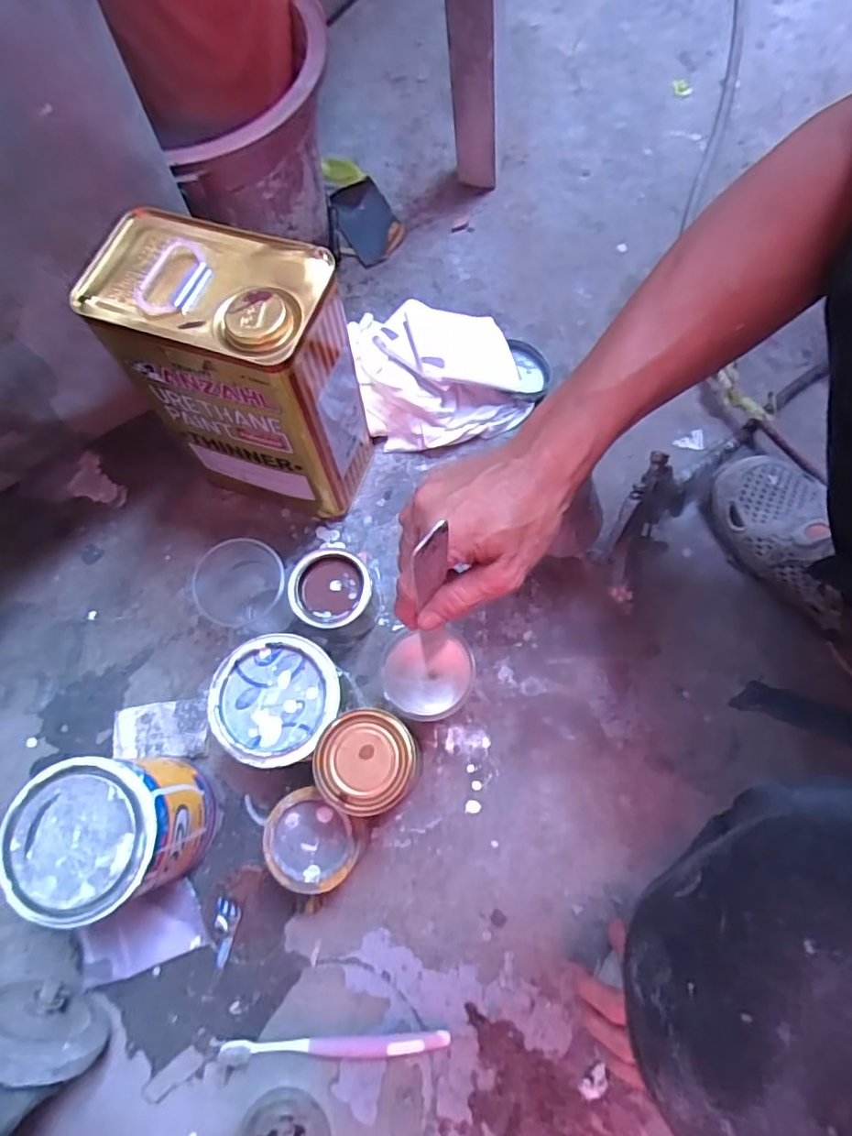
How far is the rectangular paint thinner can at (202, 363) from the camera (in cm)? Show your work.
Opposite edges: (129, 212), (343, 515)
Physical size across the line of sight ≈ 33.2 cm
Apparent size = sqrt((343 - 129)^2 + (515 - 212)^2) = 371 px
Focal length ≈ 590 px
Depth = focal length * physical size / apparent size = 590 * 33.2 / 371 = 52.8 cm
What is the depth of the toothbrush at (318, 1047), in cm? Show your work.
Opposite edges: (215, 1055), (450, 1044)
Physical size across the line of sight ≈ 18.6 cm
Apparent size = sqrt((450 - 215)^2 + (1055 - 1044)^2) = 235 px
Depth = focal length * physical size / apparent size = 590 * 18.6 / 235 = 46.7 cm
